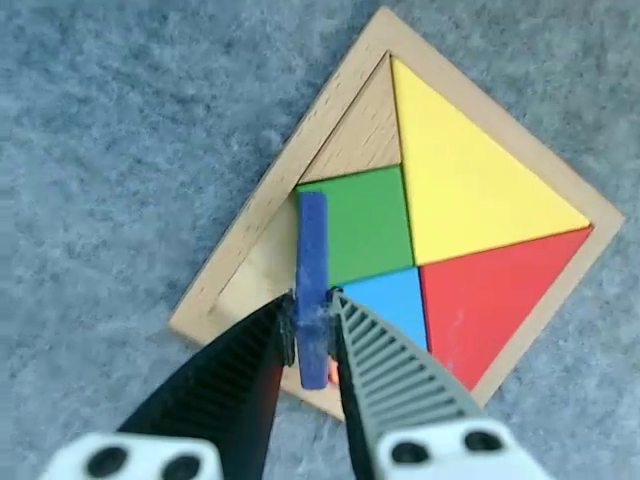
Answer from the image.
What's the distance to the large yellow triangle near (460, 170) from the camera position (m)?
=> 0.152
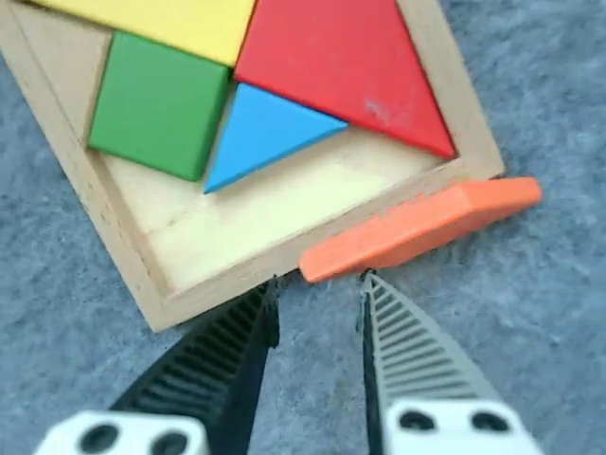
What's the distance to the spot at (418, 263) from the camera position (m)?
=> 0.139
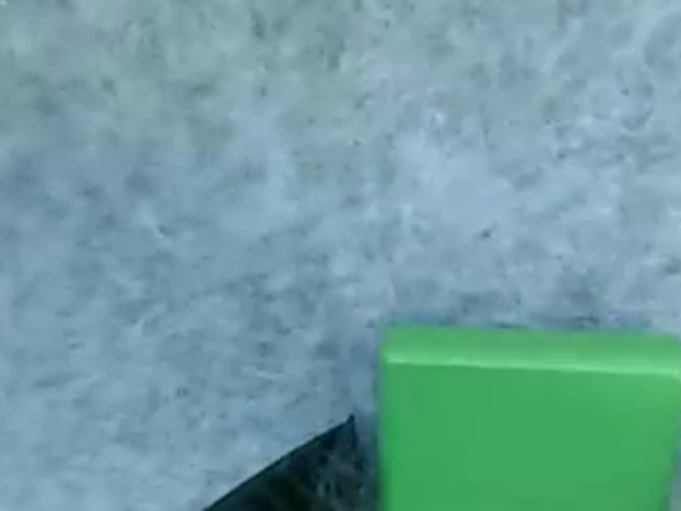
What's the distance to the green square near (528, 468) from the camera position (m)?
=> 0.105
